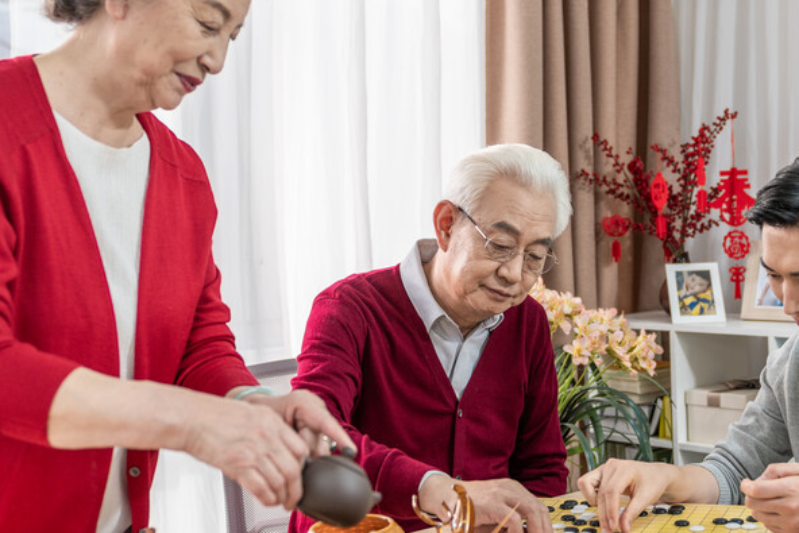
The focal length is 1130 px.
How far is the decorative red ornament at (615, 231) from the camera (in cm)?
357.8
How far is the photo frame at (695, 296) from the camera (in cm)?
346.1
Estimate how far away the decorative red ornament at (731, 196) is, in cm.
350.2
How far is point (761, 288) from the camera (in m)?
3.361
